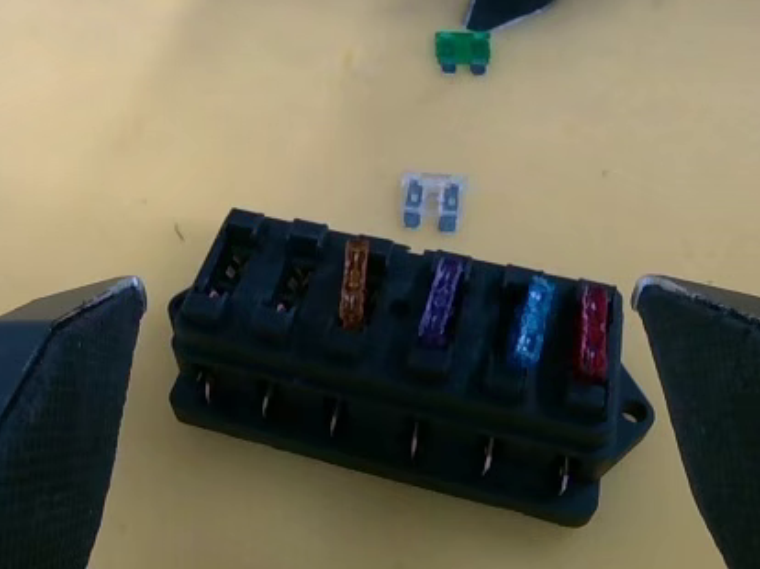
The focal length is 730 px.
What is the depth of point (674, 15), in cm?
23.5
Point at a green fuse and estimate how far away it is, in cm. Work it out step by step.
Pixel: (456, 48)
Edge pixels: (435, 53), (489, 53)
Span in pixels = 489 - 435 = 54 px
Real span ≈ 1.6 cm
Depth = focal length * real span / span in pixels = 730 * 1.6 / 54 = 21.6 cm
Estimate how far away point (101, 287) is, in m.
0.095
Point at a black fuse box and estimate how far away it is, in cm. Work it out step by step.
Pixel: (373, 397)
Edge pixels: (177, 297), (651, 423)
Span in pixels = sqrt((651 - 177)^2 + (423 - 297)^2) = 490 px
Real span ≈ 9.9 cm
Depth = focal length * real span / span in pixels = 730 * 9.9 / 490 = 14.7 cm
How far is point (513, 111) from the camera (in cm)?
21.5
